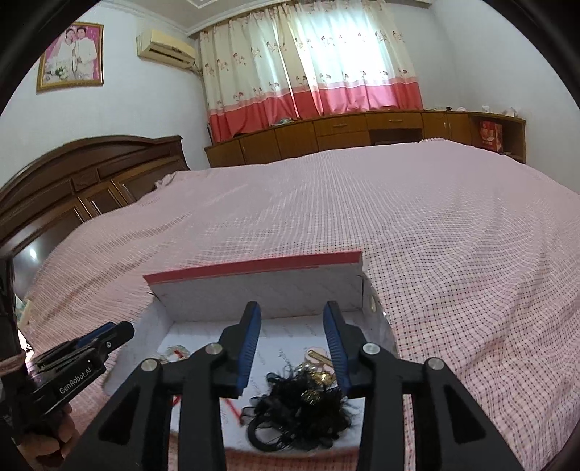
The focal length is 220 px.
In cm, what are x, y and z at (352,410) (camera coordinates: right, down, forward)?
(5.0, 12.9, 14.1)

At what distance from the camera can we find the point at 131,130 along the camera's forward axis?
3.567ft

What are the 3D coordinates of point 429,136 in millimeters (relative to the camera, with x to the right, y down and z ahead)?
(1383, -1144, 1679)

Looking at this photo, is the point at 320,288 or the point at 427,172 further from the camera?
the point at 427,172

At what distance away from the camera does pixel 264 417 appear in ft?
0.393

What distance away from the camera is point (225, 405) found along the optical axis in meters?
0.167

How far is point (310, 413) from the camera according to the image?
116 millimetres

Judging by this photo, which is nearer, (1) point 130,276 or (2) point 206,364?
(2) point 206,364

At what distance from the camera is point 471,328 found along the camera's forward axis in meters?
0.157

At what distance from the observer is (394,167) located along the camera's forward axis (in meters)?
0.651

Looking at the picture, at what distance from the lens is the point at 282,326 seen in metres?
0.249

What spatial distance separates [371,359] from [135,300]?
415 millimetres

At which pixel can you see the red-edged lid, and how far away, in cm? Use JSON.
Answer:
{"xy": [253, 268], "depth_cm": 22.3}

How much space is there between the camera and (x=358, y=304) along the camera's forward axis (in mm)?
233

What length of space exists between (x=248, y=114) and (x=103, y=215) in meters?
1.940

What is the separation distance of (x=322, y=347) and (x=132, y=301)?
35.1 cm

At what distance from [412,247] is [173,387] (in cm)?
32.7

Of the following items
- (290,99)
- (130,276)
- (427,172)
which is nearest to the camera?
(130,276)
